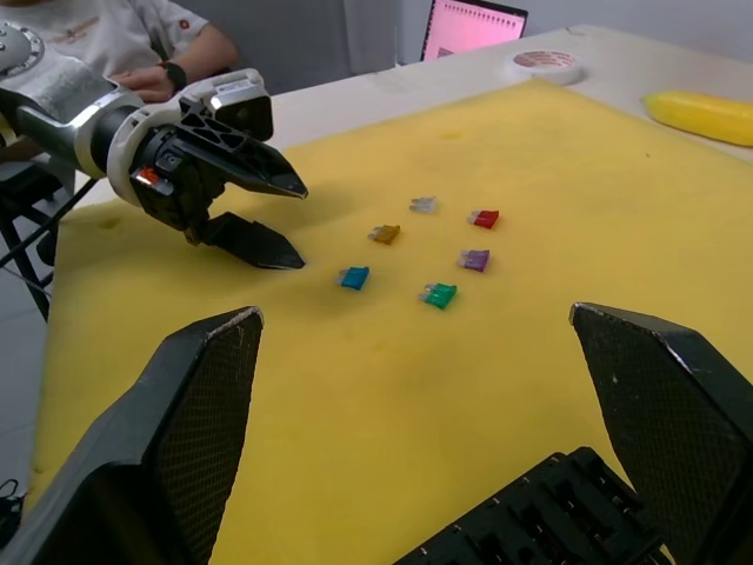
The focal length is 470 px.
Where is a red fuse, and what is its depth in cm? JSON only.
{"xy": [485, 218], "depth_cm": 33.5}
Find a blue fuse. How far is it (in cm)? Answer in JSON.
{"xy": [354, 277], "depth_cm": 29.3}
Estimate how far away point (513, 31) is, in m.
0.92
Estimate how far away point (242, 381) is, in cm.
9.0
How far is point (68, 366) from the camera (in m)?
0.26
